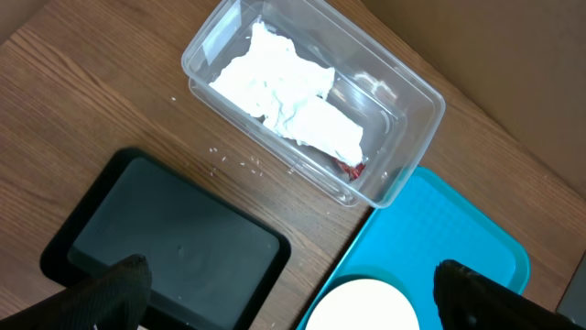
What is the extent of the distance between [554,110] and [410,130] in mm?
218

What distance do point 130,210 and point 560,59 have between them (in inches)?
24.01

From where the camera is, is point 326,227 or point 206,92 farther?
point 326,227

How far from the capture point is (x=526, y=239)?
1.791 feet

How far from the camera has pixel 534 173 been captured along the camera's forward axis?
1.841 ft

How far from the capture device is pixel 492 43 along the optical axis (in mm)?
428

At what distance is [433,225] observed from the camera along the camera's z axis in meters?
0.51

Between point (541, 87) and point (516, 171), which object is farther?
point (516, 171)

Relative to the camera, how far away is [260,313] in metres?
0.44

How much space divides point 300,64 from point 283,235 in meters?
0.26

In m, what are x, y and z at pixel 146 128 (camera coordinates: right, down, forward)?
(-0.213, -0.053, 0.426)

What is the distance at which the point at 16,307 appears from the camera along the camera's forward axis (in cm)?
37.6

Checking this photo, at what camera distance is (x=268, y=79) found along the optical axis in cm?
45.0

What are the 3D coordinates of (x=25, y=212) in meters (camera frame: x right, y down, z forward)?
(-0.355, 0.061, 0.387)

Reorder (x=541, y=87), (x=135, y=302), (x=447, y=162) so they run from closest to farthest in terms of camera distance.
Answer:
1. (x=135, y=302)
2. (x=541, y=87)
3. (x=447, y=162)

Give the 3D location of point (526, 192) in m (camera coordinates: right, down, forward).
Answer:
(0.435, 0.049, 0.554)

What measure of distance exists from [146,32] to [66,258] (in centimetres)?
33.3

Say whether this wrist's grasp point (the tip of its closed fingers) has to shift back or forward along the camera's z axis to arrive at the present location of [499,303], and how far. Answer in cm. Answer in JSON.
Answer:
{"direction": "back", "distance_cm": 2.8}

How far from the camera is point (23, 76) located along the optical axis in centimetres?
40.1

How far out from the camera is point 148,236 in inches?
16.21

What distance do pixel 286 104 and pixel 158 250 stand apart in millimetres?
273

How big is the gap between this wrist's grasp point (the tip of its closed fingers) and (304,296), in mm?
394

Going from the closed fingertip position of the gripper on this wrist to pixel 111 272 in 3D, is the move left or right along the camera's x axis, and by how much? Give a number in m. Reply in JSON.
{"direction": "left", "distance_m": 0.047}

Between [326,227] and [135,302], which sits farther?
[326,227]

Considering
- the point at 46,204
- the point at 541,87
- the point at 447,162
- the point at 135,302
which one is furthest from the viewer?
the point at 447,162

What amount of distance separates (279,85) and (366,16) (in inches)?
8.54

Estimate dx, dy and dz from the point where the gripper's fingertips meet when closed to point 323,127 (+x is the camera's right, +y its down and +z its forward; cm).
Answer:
(4.1, -8.7, 32.5)
